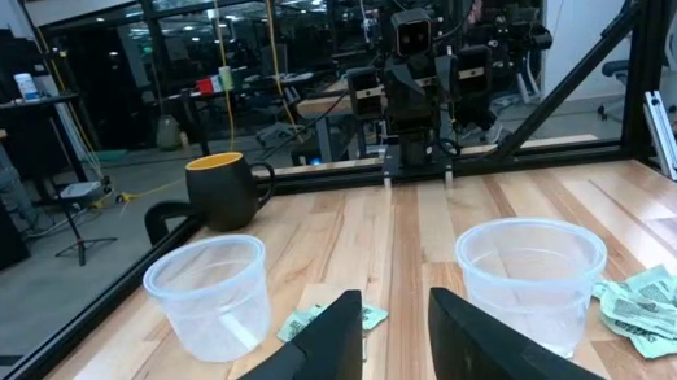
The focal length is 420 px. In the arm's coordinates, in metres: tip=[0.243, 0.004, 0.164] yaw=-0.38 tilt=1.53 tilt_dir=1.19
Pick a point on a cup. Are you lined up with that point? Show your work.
Cup: at (529, 283)
Going straight down, the gripper lands: below the picture
Offset right in the picture: about 0.089 m
Offset up in the picture: about 0.142 m
Picture right, in the arm's axes = (cos(yaw), sin(yaw)) = (cos(-0.38), sin(-0.38)) = (0.929, -0.371)
Picture up, in the arm's axes = (-sin(yaw), cos(yaw)) = (0.371, 0.929)
Move = offset right * picture right + offset up * picture up = 0.089 * (0.929, -0.371) + 0.142 * (0.371, 0.929) = (0.135, 0.099) m
Target = tip + move = (0.243, 0.004) + (0.135, 0.099) = (0.378, 0.103) m
Distance to move = sqrt(0.135^2 + 0.099^2) = 0.167 m
Lined up (within 0.02 m)? 0.167 >= 0.02, so no
